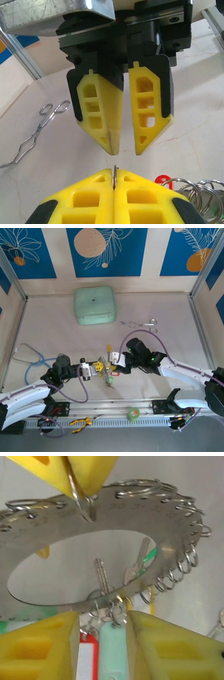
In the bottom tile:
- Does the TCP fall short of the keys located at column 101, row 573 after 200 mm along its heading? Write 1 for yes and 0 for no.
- 0
